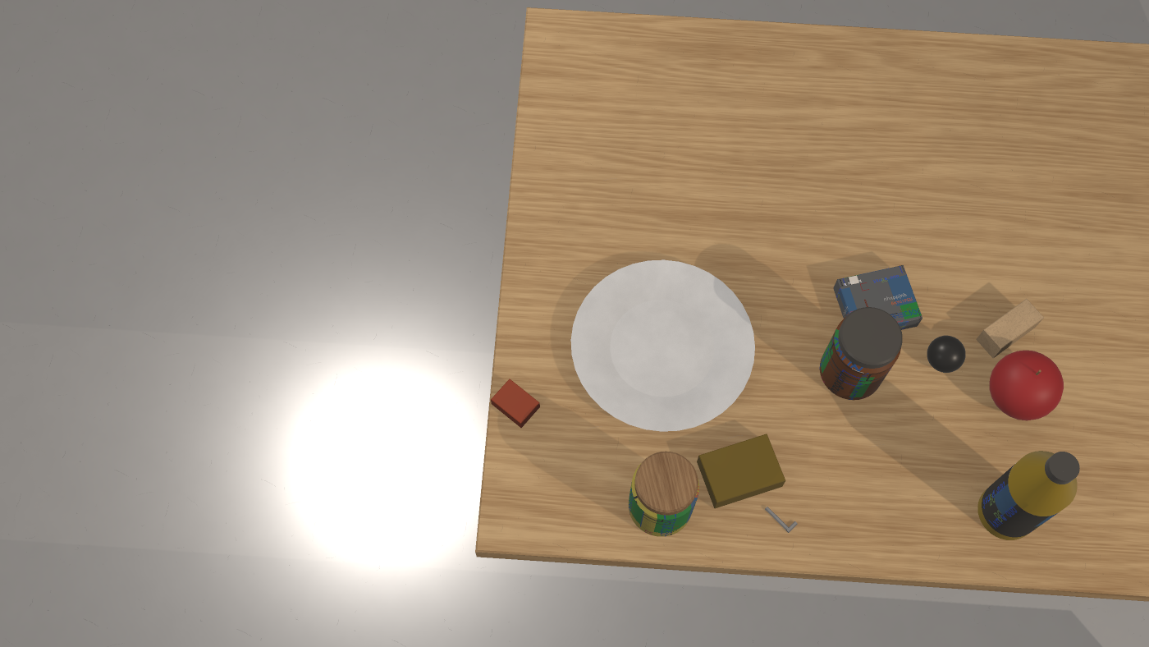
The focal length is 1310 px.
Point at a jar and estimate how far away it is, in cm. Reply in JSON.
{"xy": [663, 493], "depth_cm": 135.1}
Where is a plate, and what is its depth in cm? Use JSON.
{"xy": [662, 346], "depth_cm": 151.9}
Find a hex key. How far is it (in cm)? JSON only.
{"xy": [780, 521], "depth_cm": 144.2}
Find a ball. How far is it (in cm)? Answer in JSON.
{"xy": [946, 354], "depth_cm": 147.9}
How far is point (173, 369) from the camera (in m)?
2.327
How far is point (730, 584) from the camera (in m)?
2.189
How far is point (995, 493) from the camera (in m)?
1.391
